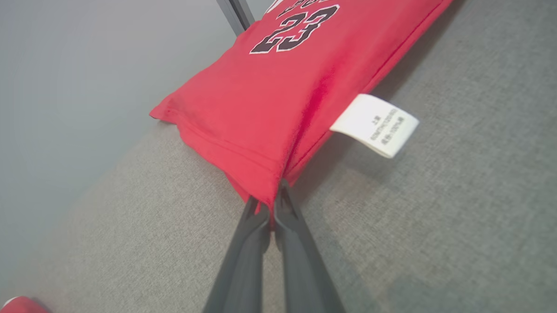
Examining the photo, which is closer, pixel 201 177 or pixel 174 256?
pixel 174 256

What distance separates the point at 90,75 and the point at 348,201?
1.752 ft

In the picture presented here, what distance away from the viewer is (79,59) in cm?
40.4

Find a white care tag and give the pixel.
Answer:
(375,125)

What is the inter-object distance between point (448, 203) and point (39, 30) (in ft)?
1.935

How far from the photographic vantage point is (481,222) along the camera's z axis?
0.104 meters

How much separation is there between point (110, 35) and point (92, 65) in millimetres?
67

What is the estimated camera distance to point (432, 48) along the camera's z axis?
161 mm

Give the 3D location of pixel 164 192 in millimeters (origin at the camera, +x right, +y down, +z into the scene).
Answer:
(-100, 32, 200)

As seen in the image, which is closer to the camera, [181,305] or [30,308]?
[181,305]

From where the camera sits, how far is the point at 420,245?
0.108m

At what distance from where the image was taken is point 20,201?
0.439 m

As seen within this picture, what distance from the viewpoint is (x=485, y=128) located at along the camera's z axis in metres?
0.122

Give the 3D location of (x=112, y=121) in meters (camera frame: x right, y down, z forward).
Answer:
(-0.362, -0.075, 0.487)

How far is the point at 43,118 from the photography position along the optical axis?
40.9cm

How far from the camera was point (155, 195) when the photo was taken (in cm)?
20.4

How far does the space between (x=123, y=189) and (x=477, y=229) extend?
29.0cm

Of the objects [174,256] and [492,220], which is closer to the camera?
[492,220]
